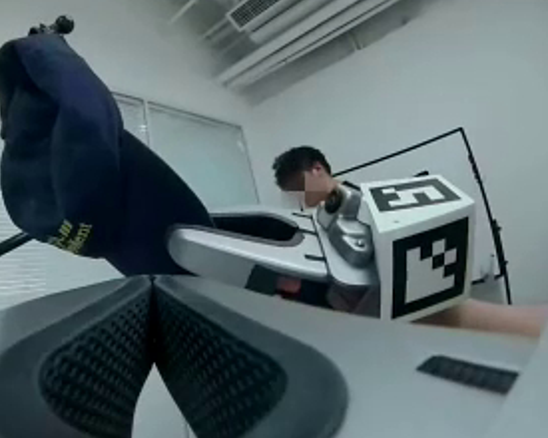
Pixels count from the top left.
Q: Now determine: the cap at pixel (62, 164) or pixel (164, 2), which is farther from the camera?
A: pixel (164, 2)
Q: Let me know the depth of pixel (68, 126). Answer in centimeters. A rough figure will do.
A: 15 cm
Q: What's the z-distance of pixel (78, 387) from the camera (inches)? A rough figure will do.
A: 3 in
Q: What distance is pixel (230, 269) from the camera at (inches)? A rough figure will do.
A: 7 in
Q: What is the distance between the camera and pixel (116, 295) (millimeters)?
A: 89 mm
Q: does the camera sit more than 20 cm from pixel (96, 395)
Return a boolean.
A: false
